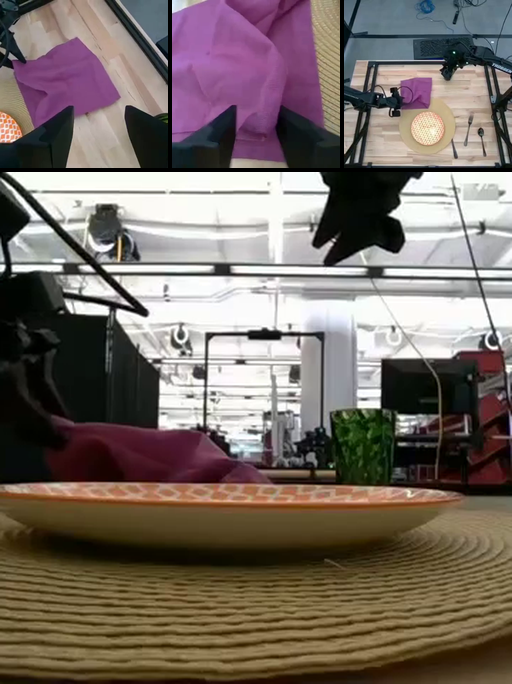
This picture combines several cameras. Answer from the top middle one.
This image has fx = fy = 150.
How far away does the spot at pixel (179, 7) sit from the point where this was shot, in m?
~0.295 metres
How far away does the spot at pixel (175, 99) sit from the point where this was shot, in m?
~0.209 metres
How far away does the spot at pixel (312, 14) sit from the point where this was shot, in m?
~0.183 metres
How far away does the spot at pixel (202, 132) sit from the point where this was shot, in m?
~0.063 metres
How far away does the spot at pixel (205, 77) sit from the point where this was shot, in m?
~0.178 metres
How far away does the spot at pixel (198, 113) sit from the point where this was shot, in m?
~0.188 metres
